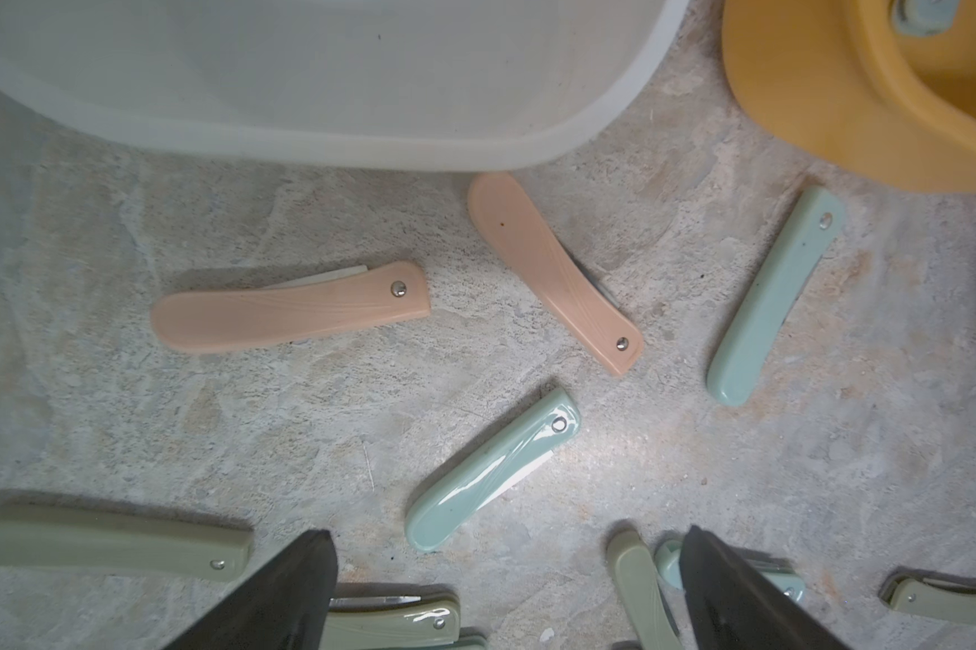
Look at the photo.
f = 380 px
Q: Project the fingertip-to-teal knife near (514, 453) vector onto the approach axis: how long is it?
A: 6.5 cm.
Q: Looking at this frame, how far are the fingertips from the rounded yellow plastic storage box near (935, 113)?
A: 15.1 cm.
Q: Follow the gripper's pointing line: does it get within 2 cm of the teal knife near (514, 453)? True or false?
A: False.
